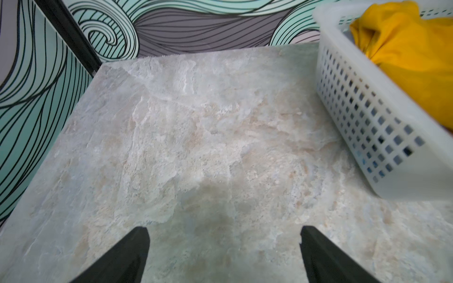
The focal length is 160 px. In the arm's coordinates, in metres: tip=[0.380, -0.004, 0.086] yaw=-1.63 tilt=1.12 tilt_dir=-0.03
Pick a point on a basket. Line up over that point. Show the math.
Basket: pixel (400, 144)
Going straight down, the gripper lands at: (229, 247)
Gap right in the image ≈ 0.140 m
Gap up in the image ≈ 0.056 m
Image right, in the arm's axes = (cos(yaw), sin(yaw)) = (cos(-1.63), sin(-1.63)) = (-0.059, -0.998)
Image up, in the arm's axes = (-sin(yaw), cos(yaw)) = (0.998, -0.059)
Move = gap right * image right + gap up * image up = 0.140 * (-0.059, -0.998) + 0.056 * (0.998, -0.059) = (0.048, -0.143) m
New position = tip + move = (0.380, -0.004) + (0.048, -0.143) = (0.428, -0.147) m
Length of the move = sqrt(0.048^2 + (-0.143)^2) = 0.151 m
Lined up before the move (within 0.02 m)? 0.151 >= 0.02, so no
